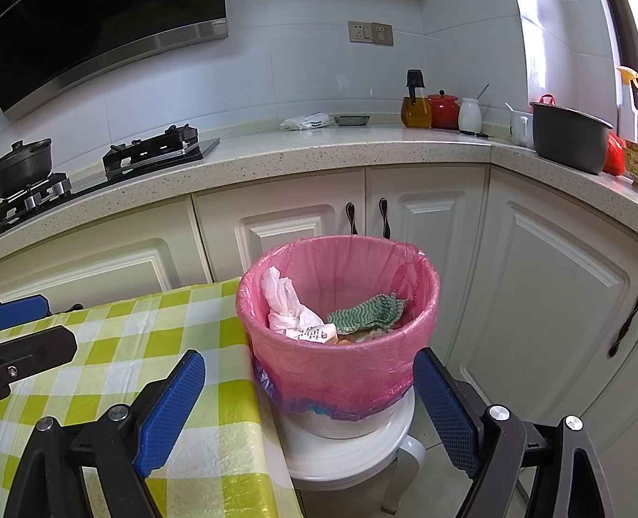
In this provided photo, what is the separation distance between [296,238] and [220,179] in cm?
17.3

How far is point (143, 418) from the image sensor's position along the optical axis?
0.07 metres

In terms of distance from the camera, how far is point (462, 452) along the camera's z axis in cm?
6.7

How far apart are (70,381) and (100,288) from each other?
0.22 m

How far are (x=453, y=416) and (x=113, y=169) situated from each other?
73.2 centimetres

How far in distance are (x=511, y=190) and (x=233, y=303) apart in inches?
22.45

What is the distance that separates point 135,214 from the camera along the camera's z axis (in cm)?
40.8

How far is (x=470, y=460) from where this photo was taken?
0.06 metres

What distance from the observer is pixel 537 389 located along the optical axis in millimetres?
451

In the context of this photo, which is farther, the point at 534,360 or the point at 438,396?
the point at 534,360

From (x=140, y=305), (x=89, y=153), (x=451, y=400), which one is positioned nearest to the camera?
(x=451, y=400)

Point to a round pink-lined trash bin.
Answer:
(340, 343)

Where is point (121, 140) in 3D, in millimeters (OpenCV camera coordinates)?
(-683, -431, 787)

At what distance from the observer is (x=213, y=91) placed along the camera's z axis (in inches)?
31.97

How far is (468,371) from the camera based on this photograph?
0.74 metres

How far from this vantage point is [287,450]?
342mm

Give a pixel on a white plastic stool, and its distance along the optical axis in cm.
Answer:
(350, 451), 34.1 cm

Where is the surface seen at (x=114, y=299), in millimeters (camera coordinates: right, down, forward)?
(-401, 73, 464)

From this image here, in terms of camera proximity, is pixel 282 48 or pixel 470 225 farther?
pixel 282 48
